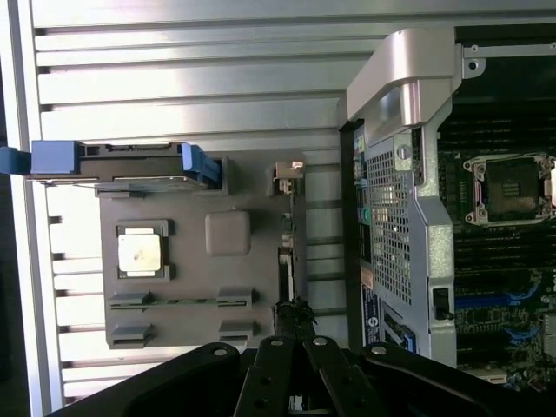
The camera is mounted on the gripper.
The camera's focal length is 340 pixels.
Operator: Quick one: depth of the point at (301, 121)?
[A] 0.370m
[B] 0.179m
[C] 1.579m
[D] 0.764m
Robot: [A]
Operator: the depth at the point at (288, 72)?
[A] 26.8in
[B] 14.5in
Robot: [B]
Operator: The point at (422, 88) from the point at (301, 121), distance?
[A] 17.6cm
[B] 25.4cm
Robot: [A]
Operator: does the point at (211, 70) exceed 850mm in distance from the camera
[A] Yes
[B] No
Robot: [B]
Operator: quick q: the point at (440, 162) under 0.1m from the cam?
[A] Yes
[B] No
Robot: [B]
